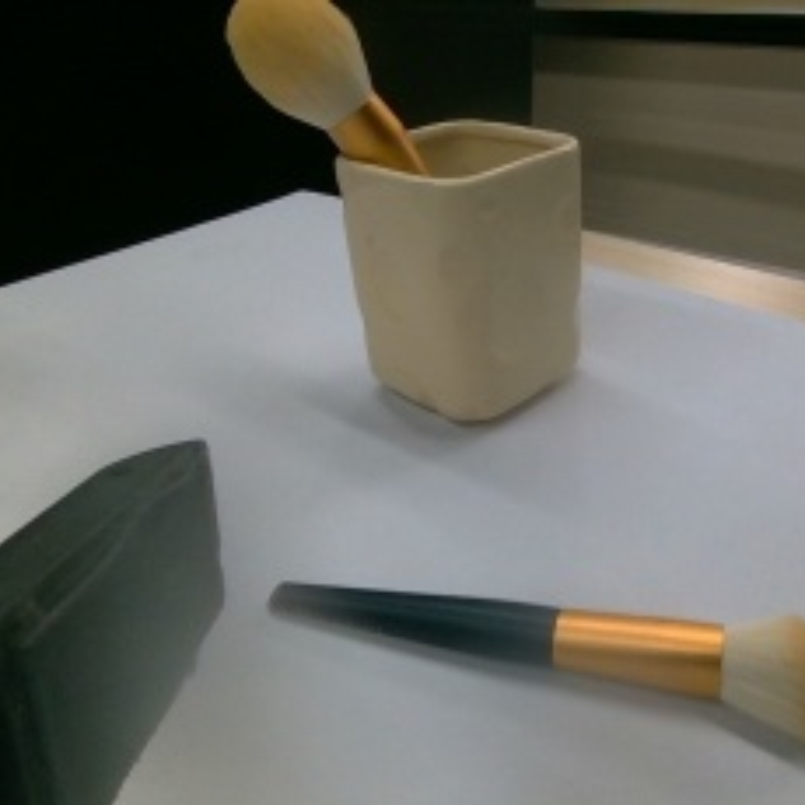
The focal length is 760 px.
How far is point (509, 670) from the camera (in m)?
0.22
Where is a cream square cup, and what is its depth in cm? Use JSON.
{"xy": [463, 236], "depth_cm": 27.9}
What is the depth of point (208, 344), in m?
0.41
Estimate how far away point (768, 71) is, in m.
1.36
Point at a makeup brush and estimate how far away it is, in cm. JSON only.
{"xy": [757, 666], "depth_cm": 19.5}
